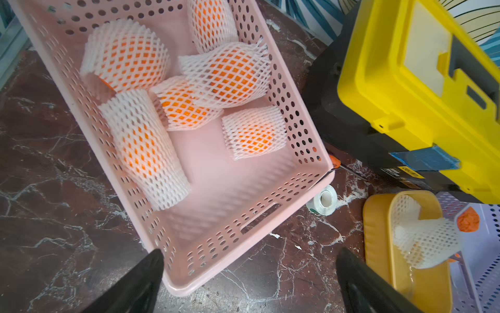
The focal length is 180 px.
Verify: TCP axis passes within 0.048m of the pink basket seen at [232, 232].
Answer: No
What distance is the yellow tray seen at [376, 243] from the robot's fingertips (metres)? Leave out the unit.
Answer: 0.366
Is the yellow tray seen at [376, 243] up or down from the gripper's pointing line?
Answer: down
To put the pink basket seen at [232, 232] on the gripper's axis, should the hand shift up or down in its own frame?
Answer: down
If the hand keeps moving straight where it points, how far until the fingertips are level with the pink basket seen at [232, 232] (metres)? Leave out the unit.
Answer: 0.108
